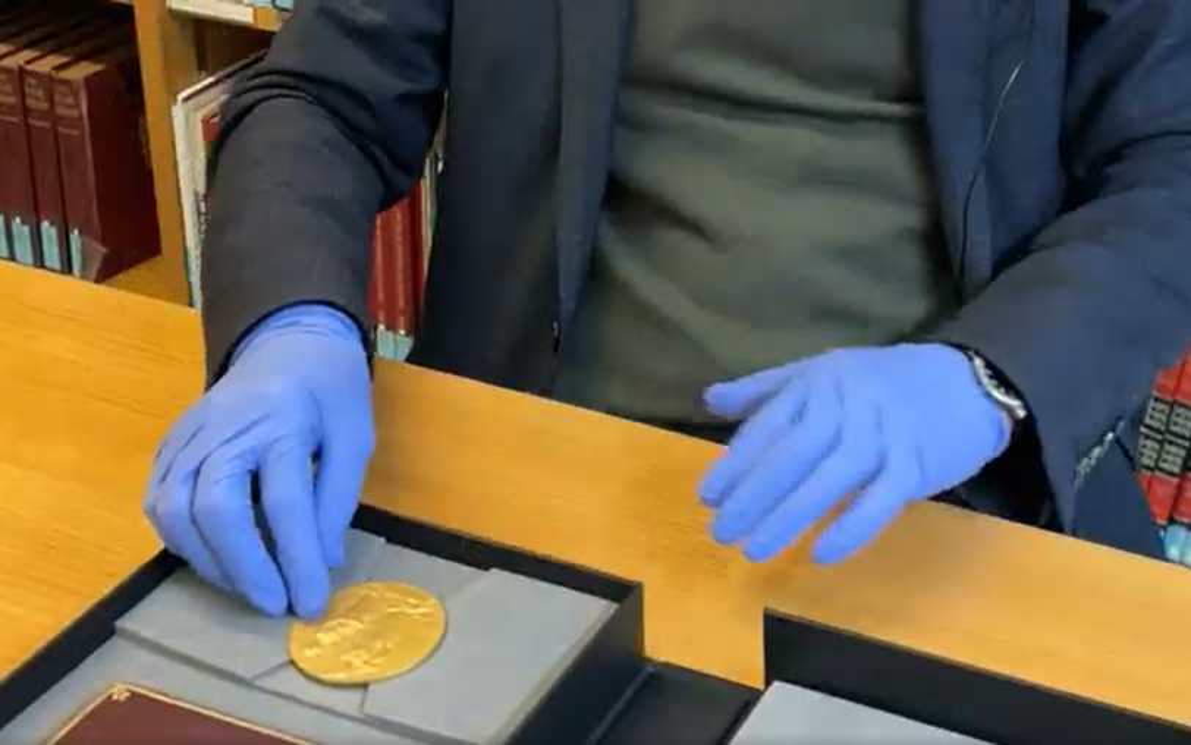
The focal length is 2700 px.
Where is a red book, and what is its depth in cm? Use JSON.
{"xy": [62, 138], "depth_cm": 272.2}
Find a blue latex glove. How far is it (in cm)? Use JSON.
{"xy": [847, 445], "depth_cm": 129.8}
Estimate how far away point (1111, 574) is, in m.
1.324
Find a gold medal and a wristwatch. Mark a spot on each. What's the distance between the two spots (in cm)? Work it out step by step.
Gold medal: at (368, 634), depth ≈ 121.5 cm
Wristwatch: at (996, 387), depth ≈ 137.4 cm
Offset in the image plane ≈ 32.5 cm
Depth offset = 137.4 - 121.5 = 15.9 cm
Distance = √(offset in the image plane² + depth offset²) = √(32.5² + 15.9²) = 36.2 cm
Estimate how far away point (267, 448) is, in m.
1.318
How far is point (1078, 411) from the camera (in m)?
1.392
